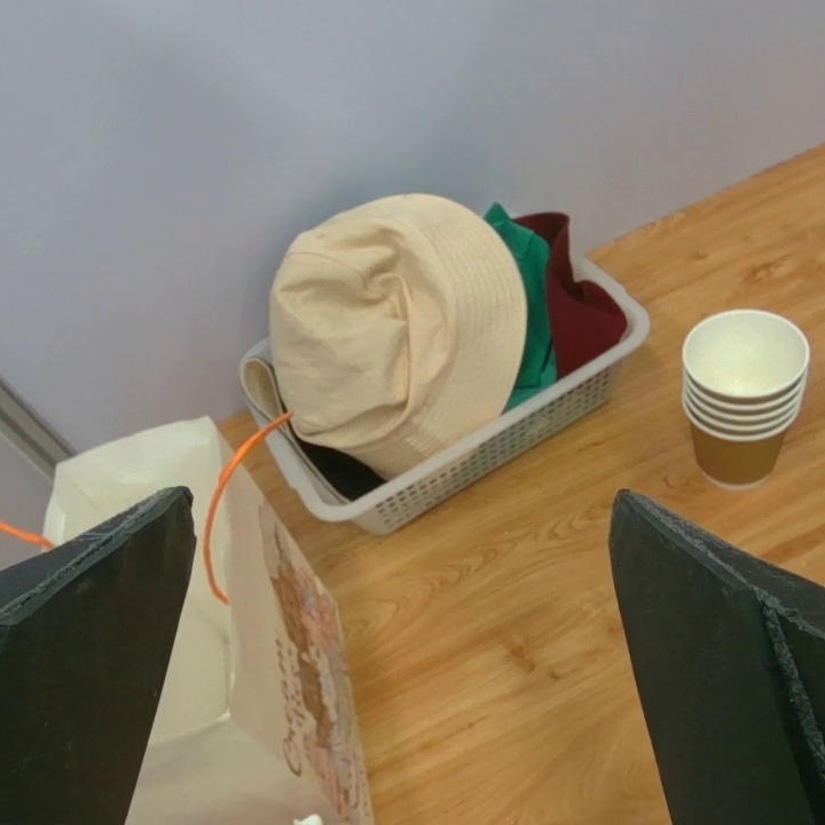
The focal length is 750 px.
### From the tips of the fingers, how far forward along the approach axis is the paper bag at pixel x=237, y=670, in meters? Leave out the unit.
0.059

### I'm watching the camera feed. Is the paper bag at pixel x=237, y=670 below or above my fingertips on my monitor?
below

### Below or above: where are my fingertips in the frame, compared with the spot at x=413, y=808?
above

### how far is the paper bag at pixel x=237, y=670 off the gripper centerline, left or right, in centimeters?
8.3 left

